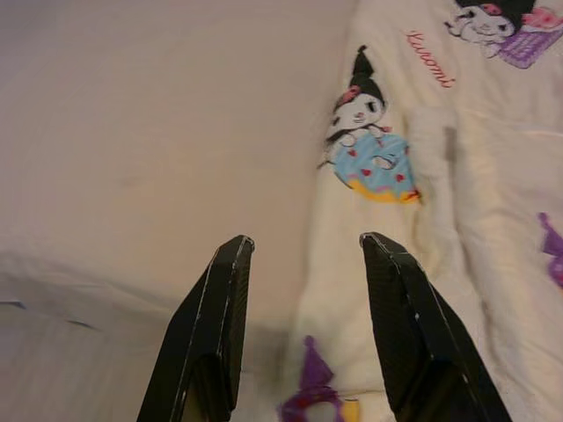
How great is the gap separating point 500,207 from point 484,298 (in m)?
0.101

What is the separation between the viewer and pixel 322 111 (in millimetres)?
576

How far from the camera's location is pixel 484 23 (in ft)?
2.228

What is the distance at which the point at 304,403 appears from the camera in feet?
1.185

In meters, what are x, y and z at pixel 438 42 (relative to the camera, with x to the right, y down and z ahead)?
(0.273, -0.302, 0.644)

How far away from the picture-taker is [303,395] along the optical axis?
0.362 meters

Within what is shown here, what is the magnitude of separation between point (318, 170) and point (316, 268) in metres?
0.146

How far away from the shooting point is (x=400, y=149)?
0.502 m

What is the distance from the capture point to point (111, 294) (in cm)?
44.1

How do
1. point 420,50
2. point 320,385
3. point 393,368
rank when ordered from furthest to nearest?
point 420,50 > point 320,385 > point 393,368

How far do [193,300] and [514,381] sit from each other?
355 mm

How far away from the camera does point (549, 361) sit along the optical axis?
12.70 inches

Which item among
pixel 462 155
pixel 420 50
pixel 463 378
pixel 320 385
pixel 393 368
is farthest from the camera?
pixel 420 50

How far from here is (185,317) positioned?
7.4cm

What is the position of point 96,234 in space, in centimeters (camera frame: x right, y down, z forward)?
(-24.3, 2.9, 46.4)

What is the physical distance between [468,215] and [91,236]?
1.494 feet

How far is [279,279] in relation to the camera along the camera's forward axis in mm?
426

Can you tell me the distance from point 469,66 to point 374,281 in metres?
0.653

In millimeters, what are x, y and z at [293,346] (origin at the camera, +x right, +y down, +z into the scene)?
(8, 138, 370)

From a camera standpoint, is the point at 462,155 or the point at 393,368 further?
the point at 462,155

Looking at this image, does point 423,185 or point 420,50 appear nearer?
point 423,185

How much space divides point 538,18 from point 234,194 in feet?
2.182

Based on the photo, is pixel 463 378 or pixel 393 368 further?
pixel 393 368
